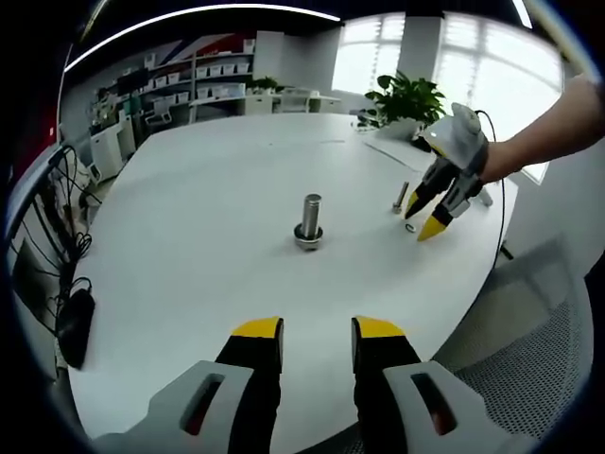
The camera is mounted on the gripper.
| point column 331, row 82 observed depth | 3.93 m |
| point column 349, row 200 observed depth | 0.35 m |
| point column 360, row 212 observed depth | 0.33 m |
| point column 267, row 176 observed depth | 0.38 m |
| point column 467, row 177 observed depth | 0.20 m |
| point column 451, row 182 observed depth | 0.25 m |
